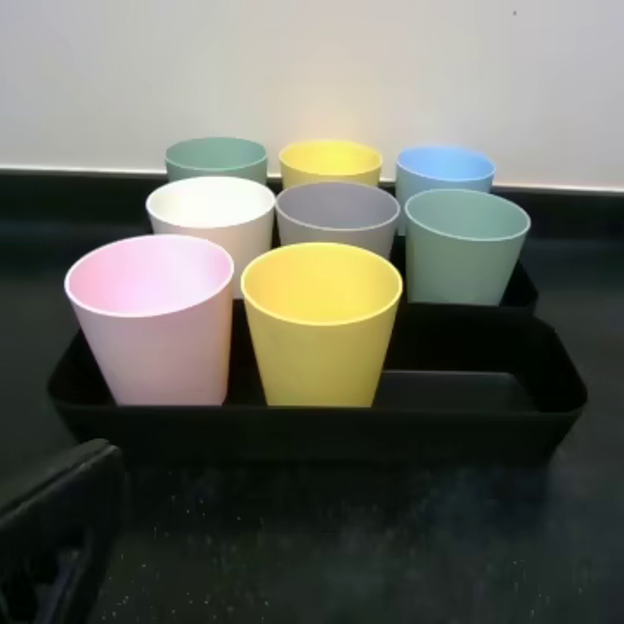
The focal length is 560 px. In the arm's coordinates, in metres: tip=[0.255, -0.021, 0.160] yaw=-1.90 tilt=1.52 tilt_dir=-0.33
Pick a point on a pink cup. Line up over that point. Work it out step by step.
Pink cup: at (153, 319)
Going straight down, the gripper lands: below the image
Gap right in the image ≈ -0.095 m
Gap up in the image ≈ 0.133 m
Image right, in the arm's axes = (cos(yaw), sin(yaw)) = (cos(-1.90), sin(-1.90)) = (-0.323, -0.946)
Image up, in the arm's axes = (-sin(yaw), cos(yaw)) = (0.946, -0.323)
Move = gap right × image right + gap up × image up = -0.095 × (-0.323, -0.946) + 0.133 × (0.946, -0.323) = (0.157, 0.047) m
Goal = tip + move = (0.255, -0.021) + (0.157, 0.047) = (0.412, 0.026) m
Distance to move = √(0.157² + 0.047²) = 0.164 m
Lined up already (within 0.02 m)? 0.164 ≥ 0.02, so no
